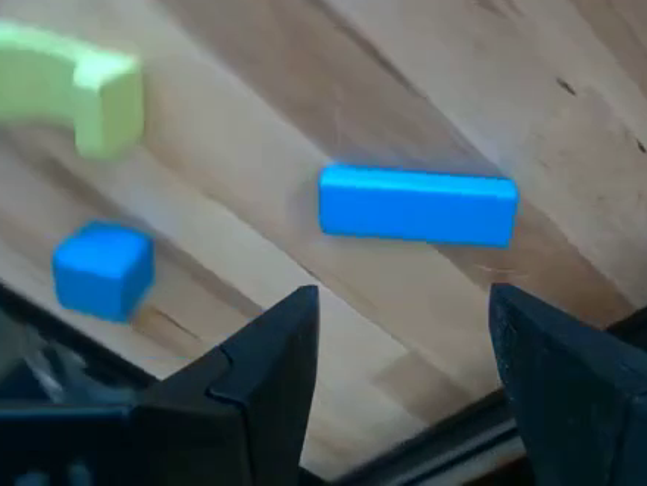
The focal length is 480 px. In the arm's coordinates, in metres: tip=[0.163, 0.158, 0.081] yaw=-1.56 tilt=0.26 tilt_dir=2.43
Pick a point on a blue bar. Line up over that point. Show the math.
Blue bar: pixel (418, 202)
Where the gripper would land: (434, 142)
Error right in the picture ≈ -0.004 m
Error up in the picture ≈ -0.017 m
Picture right, in the arm's axes = (cos(yaw), sin(yaw)) = (cos(-1.56), sin(-1.56)) = (0.011, -1.000)
Picture up, in the arm's axes = (-sin(yaw), cos(yaw)) = (1.000, 0.011)
Move = error right × picture right + error up × picture up = -0.004 × (0.011, -1.000) + (-0.017) × (1.000, 0.011) = (-0.017, 0.004) m
Target = tip + move = (0.163, 0.158) + (-0.017, 0.004) = (0.146, 0.162) m
Length of the move = √((-0.017)² + 0.004²) = 0.017 m
Lined up before moving (within 0.02 m)? 0.017 < 0.02, so yes
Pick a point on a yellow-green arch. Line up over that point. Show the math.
Yellow-green arch: pixel (37, 81)
Where the gripper would land: (434, 142)
Error right in the picture ≈ -0.147 m
Error up in the picture ≈ 0.027 m
Picture right, in the arm's axes = (cos(yaw), sin(yaw)) = (cos(-1.56), sin(-1.56)) = (0.011, -1.000)
Picture up, in the arm's axes = (-sin(yaw), cos(yaw)) = (1.000, 0.011)
Move = error right × picture right + error up × picture up = -0.147 × (0.011, -1.000) + 0.027 × (1.000, 0.011) = (0.025, 0.147) m
Target = tip + move = (0.163, 0.158) + (0.025, 0.147) = (0.188, 0.305) m
Length of the move = √(0.025² + 0.147²) = 0.149 m
Lined up before moving (within 0.02 m)? 0.149 ≥ 0.02, so no
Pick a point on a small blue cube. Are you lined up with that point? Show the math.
Small blue cube: pixel (102, 268)
Where the gripper would land: (434, 142)
Error right in the picture ≈ -0.137 m
Error up in the picture ≈ -0.051 m
Picture right, in the arm's axes = (cos(yaw), sin(yaw)) = (cos(-1.56), sin(-1.56)) = (0.011, -1.000)
Picture up, in the arm's axes = (-sin(yaw), cos(yaw)) = (1.000, 0.011)
Move = error right × picture right + error up × picture up = -0.137 × (0.011, -1.000) + (-0.051) × (1.000, 0.011) = (-0.053, 0.136) m
Target = tip + move = (0.163, 0.158) + (-0.053, 0.136) = (0.110, 0.294) m
Length of the move = √((-0.053)² + 0.136²) = 0.146 m
Lined up (within 0.02 m)? 0.146 ≥ 0.02, so no
